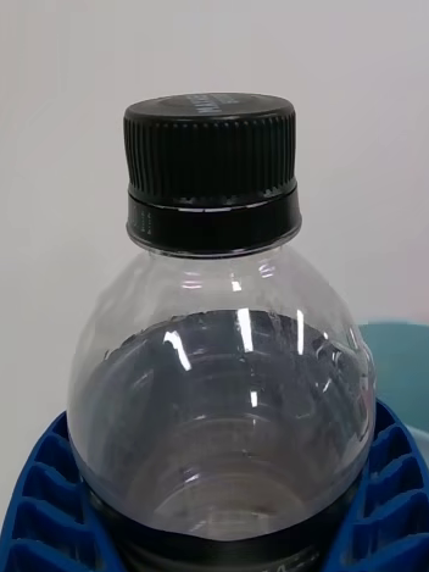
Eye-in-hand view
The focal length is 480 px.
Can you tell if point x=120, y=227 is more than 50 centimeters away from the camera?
nope

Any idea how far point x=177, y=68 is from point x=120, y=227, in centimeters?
11.3 centimeters

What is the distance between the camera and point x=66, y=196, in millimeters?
313 millimeters

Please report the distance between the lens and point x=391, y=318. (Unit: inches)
16.5 inches

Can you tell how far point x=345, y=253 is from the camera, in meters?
0.398 meters

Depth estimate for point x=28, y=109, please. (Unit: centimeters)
28.7 centimeters

